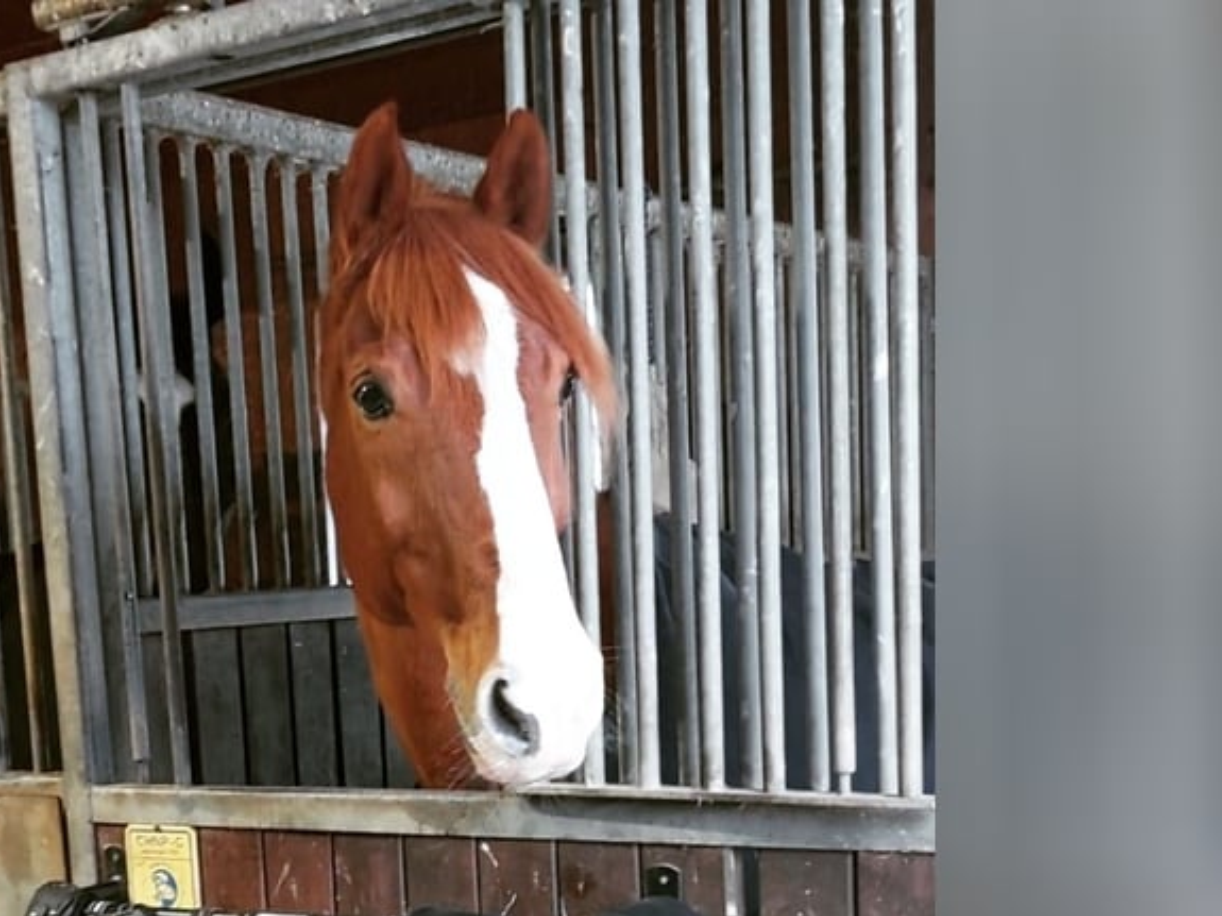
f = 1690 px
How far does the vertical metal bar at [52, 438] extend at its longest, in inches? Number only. 38.6
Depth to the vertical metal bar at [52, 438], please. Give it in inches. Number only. 80.3
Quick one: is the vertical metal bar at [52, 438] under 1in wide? no
